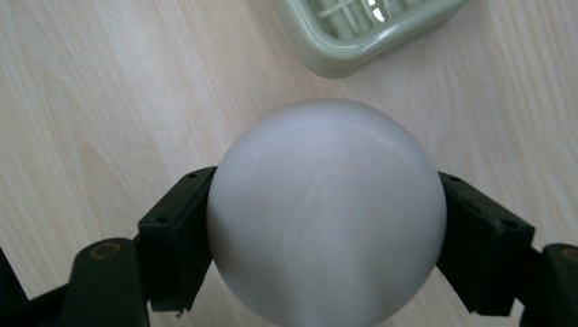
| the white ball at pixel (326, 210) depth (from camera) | 2.7 inches |
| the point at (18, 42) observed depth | 6.1 inches |
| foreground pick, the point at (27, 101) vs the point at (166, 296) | the point at (166, 296) |
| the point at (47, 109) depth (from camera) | 6.2 inches |
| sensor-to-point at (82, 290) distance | 2.0 inches |
